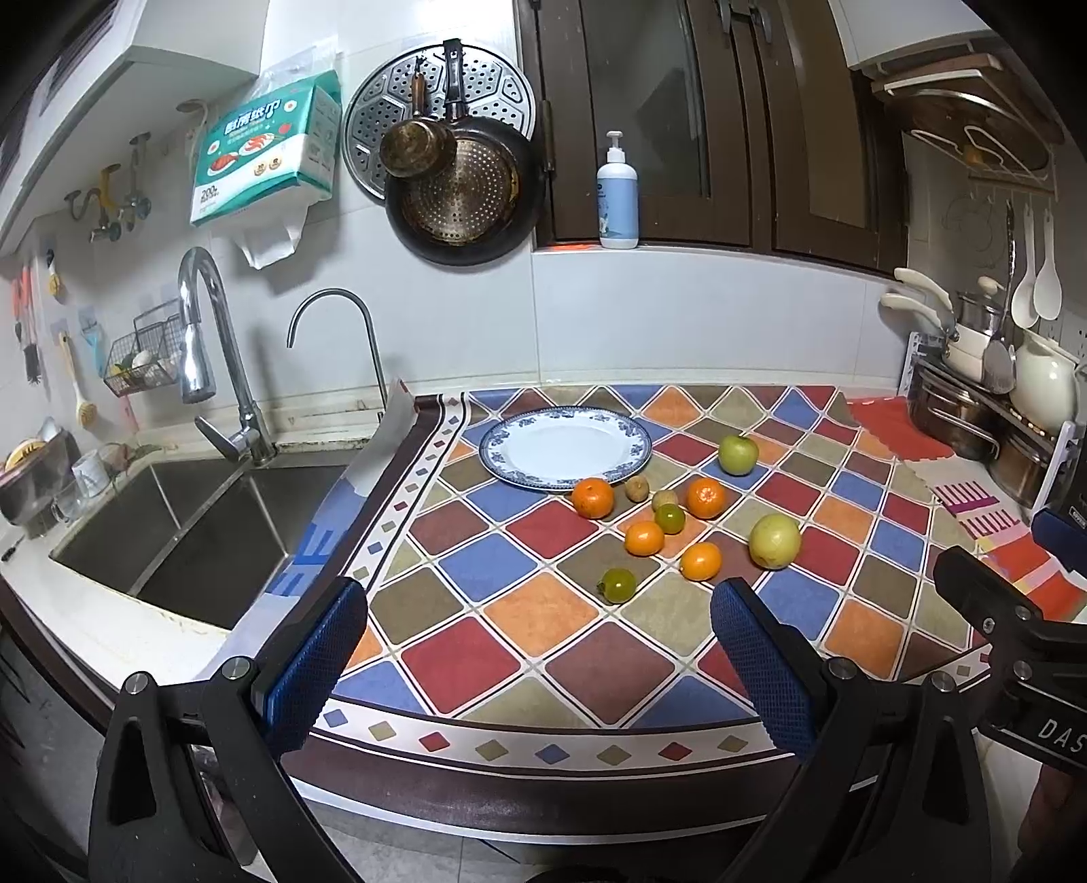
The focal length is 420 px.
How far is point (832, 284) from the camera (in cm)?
52.4
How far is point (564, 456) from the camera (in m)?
0.522
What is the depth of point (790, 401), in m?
0.586
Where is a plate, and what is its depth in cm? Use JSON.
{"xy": [549, 449], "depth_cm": 53.6}
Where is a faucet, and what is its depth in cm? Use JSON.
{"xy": [251, 439], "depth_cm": 57.4}
